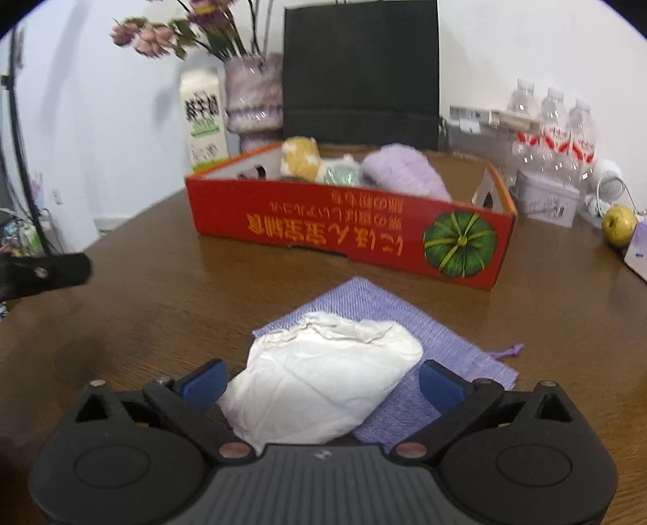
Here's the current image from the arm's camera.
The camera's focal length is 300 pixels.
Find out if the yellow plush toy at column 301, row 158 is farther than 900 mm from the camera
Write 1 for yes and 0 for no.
0
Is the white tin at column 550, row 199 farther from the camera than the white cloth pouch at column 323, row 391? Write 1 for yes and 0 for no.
1
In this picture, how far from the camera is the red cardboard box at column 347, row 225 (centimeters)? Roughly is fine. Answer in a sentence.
The red cardboard box at column 347, row 225 is at a depth of 24 cm.
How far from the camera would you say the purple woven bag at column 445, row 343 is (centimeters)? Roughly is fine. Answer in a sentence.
From where the picture was taken, the purple woven bag at column 445, row 343 is about 17 cm away.
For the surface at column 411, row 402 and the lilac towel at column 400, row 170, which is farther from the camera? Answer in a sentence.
Given the surface at column 411, row 402 and the lilac towel at column 400, row 170, the farther one from the lens is the lilac towel at column 400, row 170.
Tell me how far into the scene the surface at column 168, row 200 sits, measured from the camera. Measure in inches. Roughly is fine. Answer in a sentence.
Measured from the camera, the surface at column 168, row 200 is 18 in away.
